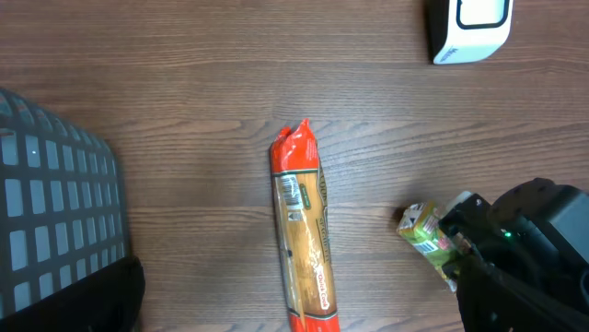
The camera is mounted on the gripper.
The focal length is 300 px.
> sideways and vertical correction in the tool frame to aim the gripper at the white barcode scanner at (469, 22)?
right: 0.230 m / up: 0.071 m
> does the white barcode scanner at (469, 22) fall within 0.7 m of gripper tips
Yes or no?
yes
